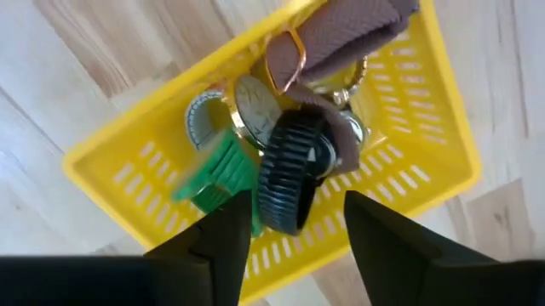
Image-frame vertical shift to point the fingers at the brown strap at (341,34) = Up
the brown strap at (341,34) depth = 9 cm
